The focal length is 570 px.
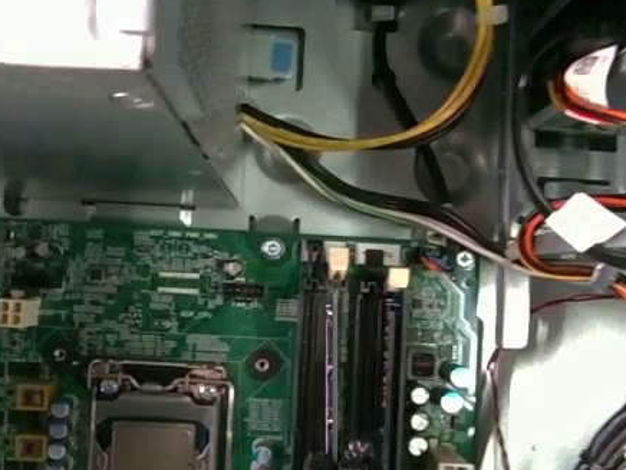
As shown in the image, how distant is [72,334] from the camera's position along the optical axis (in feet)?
0.686

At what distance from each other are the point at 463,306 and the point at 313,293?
0.190 feet

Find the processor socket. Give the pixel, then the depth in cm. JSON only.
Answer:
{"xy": [152, 464], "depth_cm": 20.1}

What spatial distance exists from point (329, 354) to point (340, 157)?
0.257 feet

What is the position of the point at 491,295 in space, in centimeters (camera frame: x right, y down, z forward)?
(7.1, 2.4, 22.7)

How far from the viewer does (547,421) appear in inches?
9.05

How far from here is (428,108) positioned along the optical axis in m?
0.234

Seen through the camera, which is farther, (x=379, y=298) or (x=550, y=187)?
(x=550, y=187)

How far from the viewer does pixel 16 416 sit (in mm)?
205

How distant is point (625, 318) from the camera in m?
0.236

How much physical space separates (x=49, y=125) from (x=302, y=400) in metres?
0.138

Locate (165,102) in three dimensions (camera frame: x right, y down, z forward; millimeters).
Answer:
(-23, -20, 88)

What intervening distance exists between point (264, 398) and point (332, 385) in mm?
26

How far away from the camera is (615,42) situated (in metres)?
0.161

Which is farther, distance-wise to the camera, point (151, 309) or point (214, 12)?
point (151, 309)

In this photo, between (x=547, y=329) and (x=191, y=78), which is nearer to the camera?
(x=191, y=78)

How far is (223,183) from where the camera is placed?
0.164 meters

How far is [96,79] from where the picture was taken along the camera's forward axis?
0.258 feet
